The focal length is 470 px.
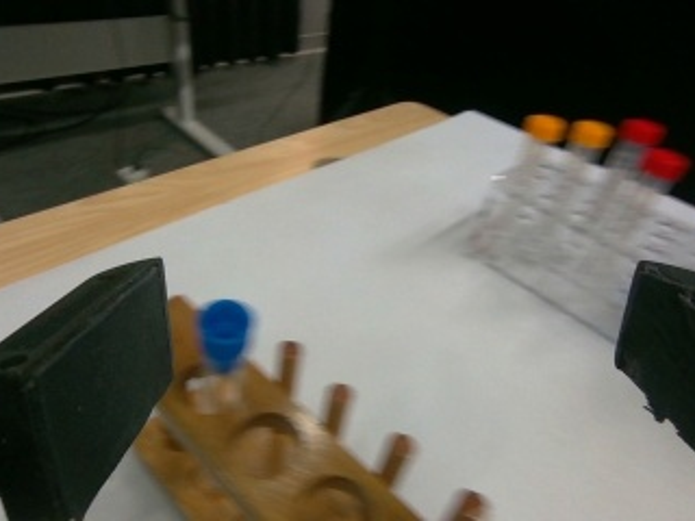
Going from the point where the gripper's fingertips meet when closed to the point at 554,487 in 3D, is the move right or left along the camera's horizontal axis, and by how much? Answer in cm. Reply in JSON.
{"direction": "right", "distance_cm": 9.7}

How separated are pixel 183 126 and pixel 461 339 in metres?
1.686

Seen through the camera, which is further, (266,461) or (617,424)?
(617,424)

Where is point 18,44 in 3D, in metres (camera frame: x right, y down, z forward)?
(-0.939, -0.617, 1.340)

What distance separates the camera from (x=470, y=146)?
0.553m

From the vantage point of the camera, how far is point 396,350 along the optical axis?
299 millimetres

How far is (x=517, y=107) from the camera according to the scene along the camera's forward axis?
1.137 meters

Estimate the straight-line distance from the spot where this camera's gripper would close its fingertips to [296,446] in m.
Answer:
0.069

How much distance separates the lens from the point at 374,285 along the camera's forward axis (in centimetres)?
34.3

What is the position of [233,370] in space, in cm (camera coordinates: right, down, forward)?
(-3.5, 3.4, 14.6)

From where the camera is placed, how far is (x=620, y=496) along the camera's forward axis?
242mm

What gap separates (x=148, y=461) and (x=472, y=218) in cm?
32.8

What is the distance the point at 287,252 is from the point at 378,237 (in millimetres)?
79

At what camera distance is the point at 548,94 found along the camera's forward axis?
1.057 meters

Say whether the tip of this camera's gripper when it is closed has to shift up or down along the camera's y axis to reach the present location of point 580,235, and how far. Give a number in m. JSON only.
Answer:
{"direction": "up", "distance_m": 0.025}

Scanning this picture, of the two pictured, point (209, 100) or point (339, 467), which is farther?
point (209, 100)

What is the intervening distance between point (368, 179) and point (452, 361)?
221mm

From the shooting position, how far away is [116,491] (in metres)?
0.211

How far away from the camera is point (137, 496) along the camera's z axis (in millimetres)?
211

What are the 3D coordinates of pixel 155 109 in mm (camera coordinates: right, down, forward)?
(-779, -612, 1909)

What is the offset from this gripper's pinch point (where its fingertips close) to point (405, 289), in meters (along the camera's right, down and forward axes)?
(0.032, 0.014, 0.230)

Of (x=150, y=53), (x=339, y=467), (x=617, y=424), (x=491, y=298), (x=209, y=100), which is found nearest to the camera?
(x=339, y=467)

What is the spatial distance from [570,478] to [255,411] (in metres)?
0.184

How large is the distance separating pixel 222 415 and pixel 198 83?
2.287 m

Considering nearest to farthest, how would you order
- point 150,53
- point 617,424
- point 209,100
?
point 617,424, point 150,53, point 209,100

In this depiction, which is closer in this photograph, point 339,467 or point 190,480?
point 339,467

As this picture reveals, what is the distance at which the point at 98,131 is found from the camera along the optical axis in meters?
1.717
